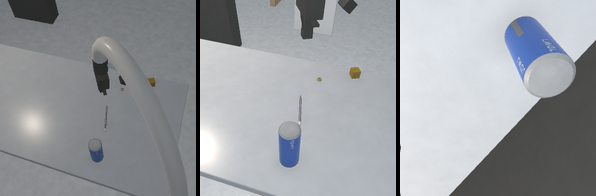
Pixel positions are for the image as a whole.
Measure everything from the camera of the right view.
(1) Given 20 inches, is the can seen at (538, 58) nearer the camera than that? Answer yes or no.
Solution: Yes
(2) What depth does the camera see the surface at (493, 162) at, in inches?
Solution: From the lens, the surface at (493, 162) is about 36.0 inches away.
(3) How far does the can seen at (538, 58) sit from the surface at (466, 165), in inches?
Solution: The distance of the surface at (466, 165) from the can seen at (538, 58) is about 13.4 inches.
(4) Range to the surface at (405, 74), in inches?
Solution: Relative to the camera, the surface at (405, 74) sits at a depth of 15.2 inches.
